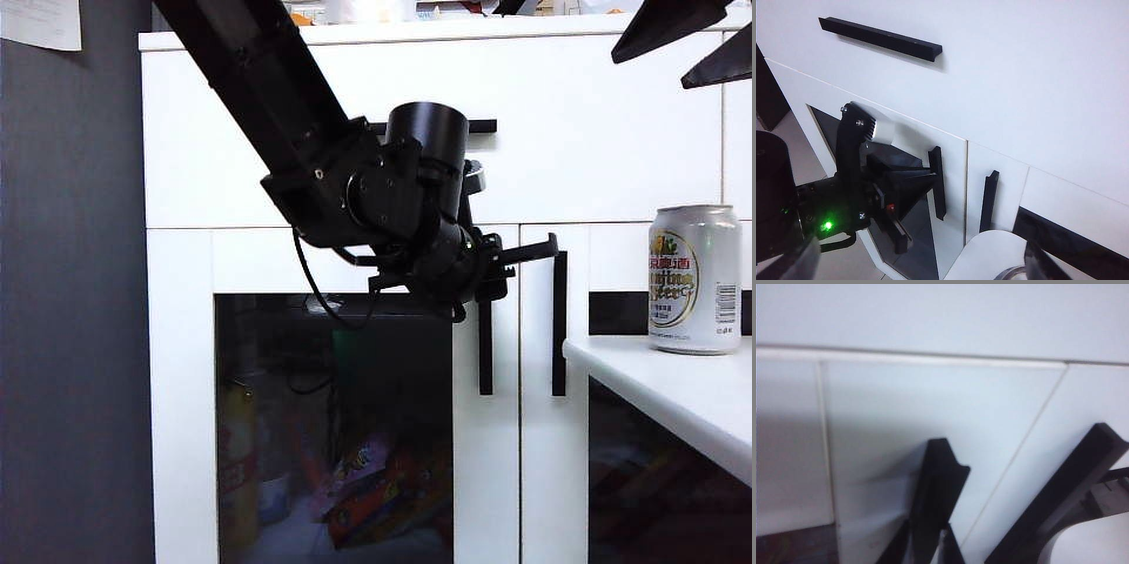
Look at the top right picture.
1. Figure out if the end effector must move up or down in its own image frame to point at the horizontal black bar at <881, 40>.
It has to go up to point at the horizontal black bar at <881, 40>.
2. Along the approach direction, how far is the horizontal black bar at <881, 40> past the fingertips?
Approx. 19.2 centimeters.
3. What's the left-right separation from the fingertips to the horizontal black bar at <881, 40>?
Estimate: 5.3 centimeters to the left.
